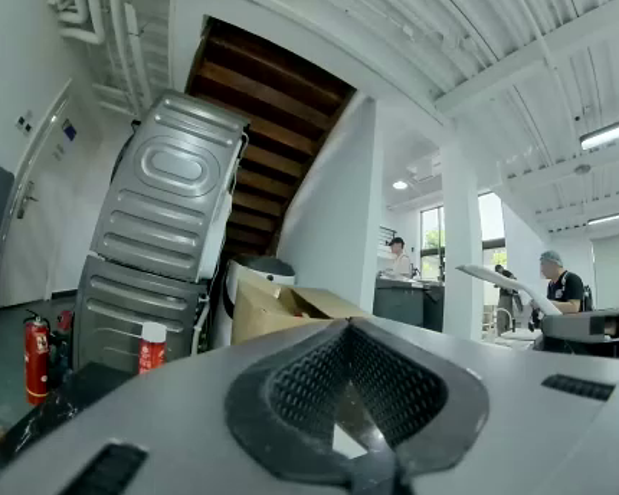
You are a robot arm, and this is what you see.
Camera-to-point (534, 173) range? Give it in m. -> 1.91 m.
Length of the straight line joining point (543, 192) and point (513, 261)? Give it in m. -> 2.70 m.
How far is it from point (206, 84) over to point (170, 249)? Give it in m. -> 1.35 m.
